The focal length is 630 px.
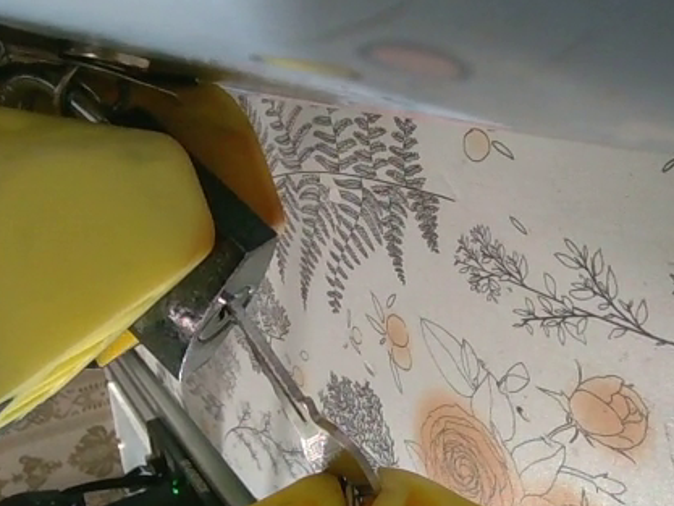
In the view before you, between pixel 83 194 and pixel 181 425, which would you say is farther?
pixel 181 425

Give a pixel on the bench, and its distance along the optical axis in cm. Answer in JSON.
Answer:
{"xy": [598, 364], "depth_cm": 12.9}

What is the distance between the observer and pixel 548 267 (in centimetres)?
13.6

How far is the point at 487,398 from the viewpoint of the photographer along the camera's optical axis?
0.161m

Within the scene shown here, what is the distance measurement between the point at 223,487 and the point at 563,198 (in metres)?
0.334

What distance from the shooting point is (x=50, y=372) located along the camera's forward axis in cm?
7.9

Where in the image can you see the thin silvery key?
[285, 387]

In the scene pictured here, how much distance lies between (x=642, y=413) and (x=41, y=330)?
109 millimetres

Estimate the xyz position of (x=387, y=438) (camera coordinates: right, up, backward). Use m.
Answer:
(0.017, -0.062, -0.209)

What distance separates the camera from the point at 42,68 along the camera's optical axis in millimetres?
99

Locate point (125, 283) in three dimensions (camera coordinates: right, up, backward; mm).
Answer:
(-26, -4, -77)

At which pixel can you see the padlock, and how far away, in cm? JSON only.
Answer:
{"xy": [206, 301], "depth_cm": 9.4}

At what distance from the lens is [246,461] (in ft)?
1.122

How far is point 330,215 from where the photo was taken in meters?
0.212

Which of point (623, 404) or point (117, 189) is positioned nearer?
point (117, 189)

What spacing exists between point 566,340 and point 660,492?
3.4 cm

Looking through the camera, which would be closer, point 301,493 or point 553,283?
point 301,493

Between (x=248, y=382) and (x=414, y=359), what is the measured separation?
0.484 feet

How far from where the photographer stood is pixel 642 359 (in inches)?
4.72

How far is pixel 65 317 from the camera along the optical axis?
7.5 centimetres
